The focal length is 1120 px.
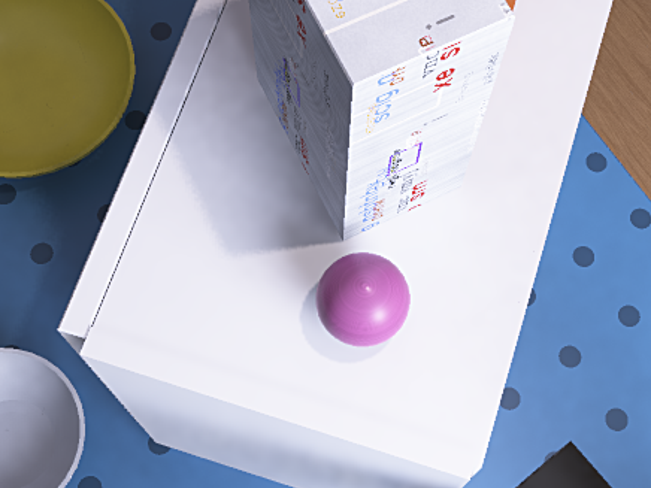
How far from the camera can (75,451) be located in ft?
2.38

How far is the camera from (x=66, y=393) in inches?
29.00

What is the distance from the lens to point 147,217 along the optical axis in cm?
53.9

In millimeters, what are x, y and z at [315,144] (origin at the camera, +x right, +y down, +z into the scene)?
(-4, -44, 492)

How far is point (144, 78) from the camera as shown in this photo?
84.4cm

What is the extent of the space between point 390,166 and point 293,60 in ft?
0.20

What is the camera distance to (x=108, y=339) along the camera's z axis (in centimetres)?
51.9

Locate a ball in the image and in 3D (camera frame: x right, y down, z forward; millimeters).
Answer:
(363, 299), at (16, 24, 482)

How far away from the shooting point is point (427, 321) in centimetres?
52.3

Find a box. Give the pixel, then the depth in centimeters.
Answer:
[372, 47], 38.8 centimeters

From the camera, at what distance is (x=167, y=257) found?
1.747ft

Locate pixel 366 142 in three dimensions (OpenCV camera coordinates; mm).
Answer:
(16, -39, 435)

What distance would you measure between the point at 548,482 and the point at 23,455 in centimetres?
38.9

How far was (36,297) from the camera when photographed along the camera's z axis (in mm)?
788
